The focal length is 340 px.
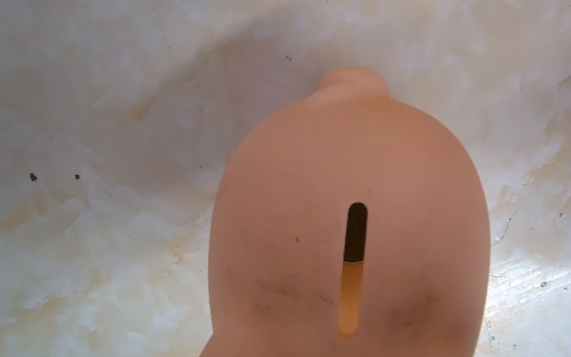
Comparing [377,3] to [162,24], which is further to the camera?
[162,24]

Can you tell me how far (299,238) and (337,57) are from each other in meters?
0.119

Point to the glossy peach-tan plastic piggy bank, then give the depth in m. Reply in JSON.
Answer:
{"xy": [299, 201], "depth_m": 0.091}

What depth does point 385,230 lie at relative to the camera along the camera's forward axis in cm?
8.5

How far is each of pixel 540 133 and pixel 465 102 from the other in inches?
1.69

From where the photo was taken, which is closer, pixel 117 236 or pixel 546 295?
pixel 546 295

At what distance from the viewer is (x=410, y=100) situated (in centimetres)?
17.4

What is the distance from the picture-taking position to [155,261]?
209mm

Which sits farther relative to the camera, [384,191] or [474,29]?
[474,29]

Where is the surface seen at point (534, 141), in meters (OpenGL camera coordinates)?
(0.131, 0.018, -0.163)

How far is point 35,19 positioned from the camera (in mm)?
211

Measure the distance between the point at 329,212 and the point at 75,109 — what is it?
0.179 metres

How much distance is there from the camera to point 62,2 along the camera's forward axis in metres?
0.208

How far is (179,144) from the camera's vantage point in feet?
0.658

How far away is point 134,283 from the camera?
212mm

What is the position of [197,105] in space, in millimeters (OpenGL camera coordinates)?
(-45, 36, -197)

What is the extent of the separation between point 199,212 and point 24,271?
11.0 centimetres

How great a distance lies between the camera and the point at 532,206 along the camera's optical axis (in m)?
0.165
